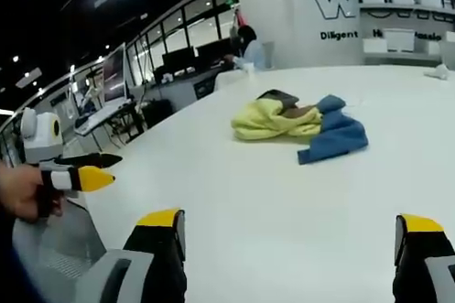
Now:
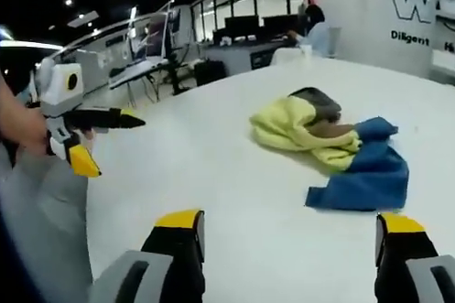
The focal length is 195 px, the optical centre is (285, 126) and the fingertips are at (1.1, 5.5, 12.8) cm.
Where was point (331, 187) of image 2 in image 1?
[313, 145]
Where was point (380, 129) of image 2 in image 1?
[333, 102]
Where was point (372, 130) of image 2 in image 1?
[328, 104]
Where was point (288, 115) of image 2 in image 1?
[262, 112]
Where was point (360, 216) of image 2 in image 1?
[340, 159]
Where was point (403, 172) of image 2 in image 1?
[359, 125]
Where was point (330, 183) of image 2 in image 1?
[311, 144]
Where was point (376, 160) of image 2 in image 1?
[337, 122]
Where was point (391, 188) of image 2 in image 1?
[354, 134]
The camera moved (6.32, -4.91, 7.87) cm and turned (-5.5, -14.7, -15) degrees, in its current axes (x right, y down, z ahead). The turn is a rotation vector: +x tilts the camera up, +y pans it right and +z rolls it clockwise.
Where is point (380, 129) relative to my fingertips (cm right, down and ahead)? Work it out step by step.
Same point in image 1: (333, 102)
Lens distortion: small
Without the rotation = (333, 102) rotated by (5.5, 14.7, 15) degrees = (400, 101)
Disparity in y = 101 - 129 = -28 px
Pixels from centre = 101 - 126 = -25 px
Depth = (focal length * move down - pixels from centre * move ahead) / disparity = (195 * (-4.91) - (-25) * 7.87) / (-28) = (-957.45 - (-196.75)) / (-28) = -760.7 / (-28) = 27.2 cm
Right of the camera ≈ 14.4 cm
Down from the camera ≈ 0.5 cm
Offset = (right, down, depth) - fingertips = (14.4, 0.5, 27.2) - (1.1, 5.5, 12.8) = (13.3, -5.0, 14.4) cm
Between the fingers? no
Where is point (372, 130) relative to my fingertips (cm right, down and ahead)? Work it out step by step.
Same point in image 1: (328, 104)
Lens distortion: small
Without the rotation = (328, 104) rotated by (5.5, 14.7, 15) degrees = (393, 102)
Disparity in y = 102 - 130 = -28 px
Pixels from centre = 102 - 126 = -24 px
Depth = (focal length * move down - pixels from centre * move ahead) / disparity = (195 * (-4.91) - (-24) * 7.87) / (-28) = (-957.45 - (-188.88)) / (-28) = -768.57 / (-28) = 27.4 cm
Right of the camera ≈ 13.1 cm
Down from the camera ≈ 0.6 cm
Offset = (right, down, depth) - fingertips = (13.1, 0.6, 27.4) - (1.1, 5.5, 12.8) = (12.0, -4.9, 14.6) cm
Between the fingers? no
